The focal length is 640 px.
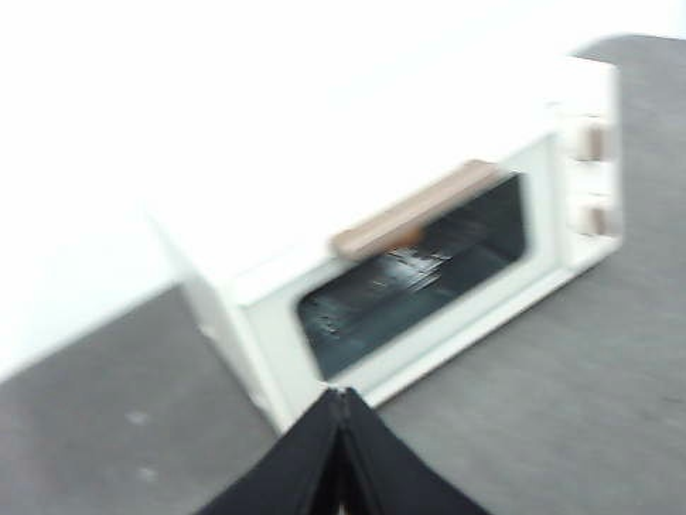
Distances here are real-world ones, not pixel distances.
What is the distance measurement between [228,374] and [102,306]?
220 mm

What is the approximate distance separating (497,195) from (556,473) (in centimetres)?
21.7

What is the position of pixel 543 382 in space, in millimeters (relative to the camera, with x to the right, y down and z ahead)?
(165, 103, 527)

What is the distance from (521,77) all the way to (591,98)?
0.058 m

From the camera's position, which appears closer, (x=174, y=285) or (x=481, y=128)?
(x=481, y=128)

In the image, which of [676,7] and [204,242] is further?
[676,7]

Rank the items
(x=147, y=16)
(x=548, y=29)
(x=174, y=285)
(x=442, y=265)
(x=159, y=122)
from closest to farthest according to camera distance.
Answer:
(x=442, y=265)
(x=147, y=16)
(x=159, y=122)
(x=174, y=285)
(x=548, y=29)

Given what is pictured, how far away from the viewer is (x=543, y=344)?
0.562 meters

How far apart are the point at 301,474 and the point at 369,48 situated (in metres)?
0.809

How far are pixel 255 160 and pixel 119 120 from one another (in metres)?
0.247

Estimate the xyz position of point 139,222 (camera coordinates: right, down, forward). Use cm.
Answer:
(-23.8, -4.0, 75.2)

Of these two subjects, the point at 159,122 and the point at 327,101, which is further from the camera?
the point at 327,101

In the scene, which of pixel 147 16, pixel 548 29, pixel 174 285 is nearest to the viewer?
pixel 147 16

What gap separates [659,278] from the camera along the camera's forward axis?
0.594 m

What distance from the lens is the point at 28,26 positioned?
0.624 metres

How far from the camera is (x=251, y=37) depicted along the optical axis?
75.0 centimetres

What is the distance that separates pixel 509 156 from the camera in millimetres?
490

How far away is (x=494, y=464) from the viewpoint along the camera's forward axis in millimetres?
476

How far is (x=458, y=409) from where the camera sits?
1.737 ft

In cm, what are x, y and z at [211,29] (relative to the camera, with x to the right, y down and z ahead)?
(-14.5, -25.3, 72.1)

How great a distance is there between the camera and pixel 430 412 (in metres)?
0.535

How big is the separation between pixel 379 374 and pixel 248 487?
1.421 feet

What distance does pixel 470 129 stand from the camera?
48.1cm
